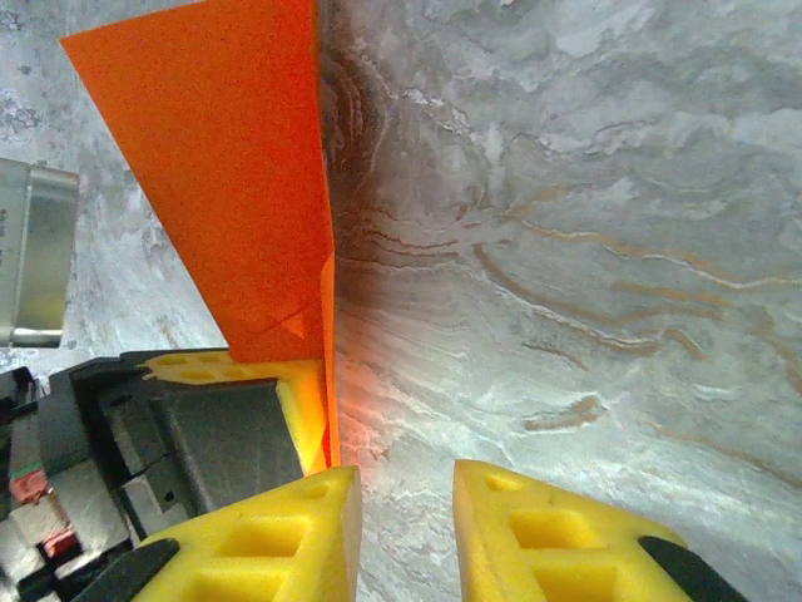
Q1. what sideways move puts the gripper in line with the plane at <213, 163> (millimeters)? No need to be exact.
A1. left by 60 mm

Q2. i need the depth for the plane at <213, 163>
I need it in millimeters. No need to be exact.
A2. 153 mm

